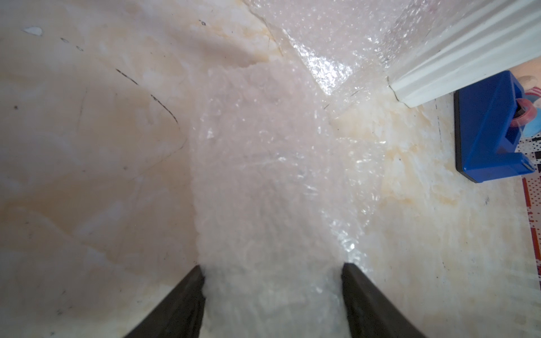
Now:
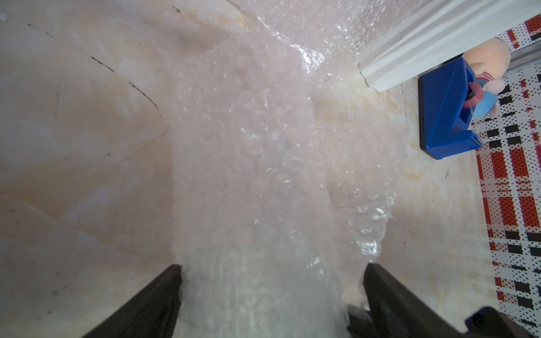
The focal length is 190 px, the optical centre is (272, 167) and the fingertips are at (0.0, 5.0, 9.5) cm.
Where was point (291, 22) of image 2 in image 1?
[318, 35]
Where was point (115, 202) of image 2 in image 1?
[128, 218]
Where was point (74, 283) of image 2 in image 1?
[79, 303]
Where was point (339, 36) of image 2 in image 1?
[369, 48]
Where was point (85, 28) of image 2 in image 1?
[113, 41]
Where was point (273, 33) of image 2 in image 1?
[298, 47]
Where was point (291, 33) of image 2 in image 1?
[317, 46]
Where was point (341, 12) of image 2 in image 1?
[372, 23]
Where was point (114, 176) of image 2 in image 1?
[128, 190]
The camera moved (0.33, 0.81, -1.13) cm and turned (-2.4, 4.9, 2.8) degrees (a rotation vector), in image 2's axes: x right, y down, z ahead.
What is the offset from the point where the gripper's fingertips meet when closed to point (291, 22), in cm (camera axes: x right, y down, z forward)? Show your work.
In image 1: (318, 35)
Lens distortion: small
Without the rotation = (318, 35) rotated by (2.4, -4.9, -2.8) degrees = (296, 23)
Shift in x = 296 - 291 = 5 px, too small to triangulate
Depth ≈ 18.5 cm
Right of the camera ≈ 1.9 cm
Down from the camera ≈ -13.2 cm
From the fingertips = (right, down, depth) - fingertips = (1.9, -13.2, 18.5) - (0.0, 5.0, 9.5) = (1.9, -18.2, 9.0) cm
Between the fingers? no
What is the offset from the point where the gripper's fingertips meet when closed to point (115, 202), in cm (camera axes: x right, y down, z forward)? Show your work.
In image 1: (128, 218)
Lens distortion: small
Without the rotation = (128, 218) rotated by (2.4, -4.9, -2.8) degrees = (105, 221)
Shift in y = 221 - 202 = 19 px
Pixels from centre = 221 - 167 = 54 px
Depth = (focal length · move down - pixels from centre · move ahead) / shift = (190 · 0.81 - 54 · (-1.13)) / 19 = (153.9 - (-61.02)) / 19 = 214.92 / 19 = 11.3 cm
Right of the camera = (x - centre x) · depth / focal length = (115 - 272) · 11.3 / 190 = -9.3 cm
Down from the camera = (y - centre y) · depth / focal length = (202 - 167) · 11.3 / 190 = 2.1 cm
From the fingertips = (right, down, depth) - fingertips = (-9.3, 2.1, 11.3) - (0.0, 5.0, 9.5) = (-9.3, -2.9, 1.8) cm
Between the fingers? no
